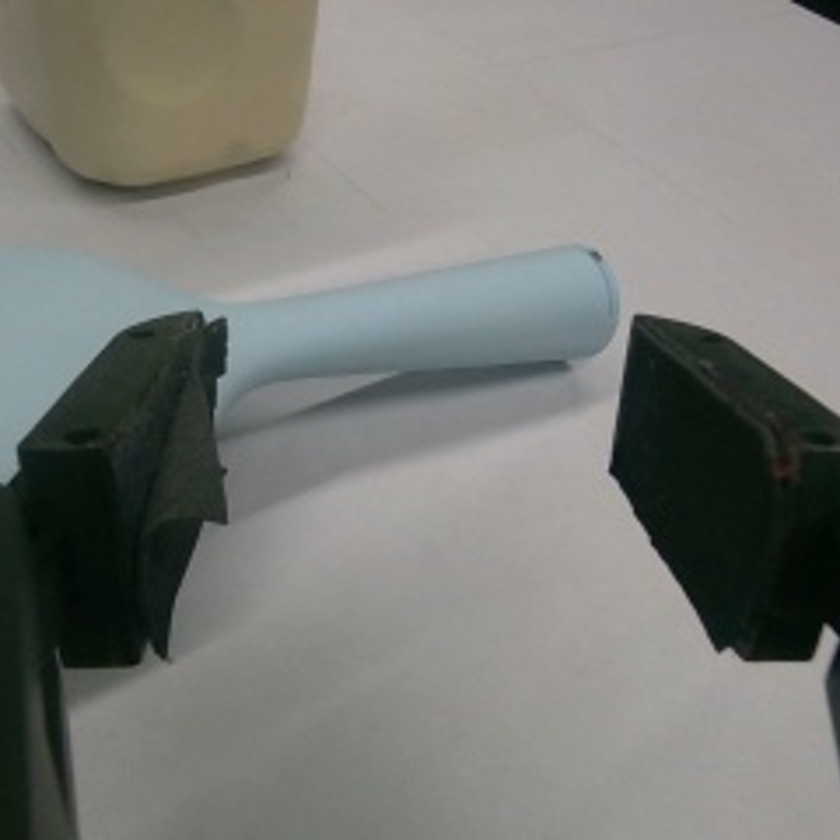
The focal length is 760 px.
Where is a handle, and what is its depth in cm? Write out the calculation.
Position in the image: (523, 306)
Opposite edges: (409, 277), (422, 367)
Span in the image = sqrt((422 - 409)**2 + (367 - 277)**2) = 91 px
Real span ~ 2.1 cm
Distance from the camera = focal length * real span / span in the image = 760 * 2.1 / 91 = 17.5 cm
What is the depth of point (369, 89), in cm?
30.8
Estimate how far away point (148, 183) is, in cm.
22.6
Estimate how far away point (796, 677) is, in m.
0.159
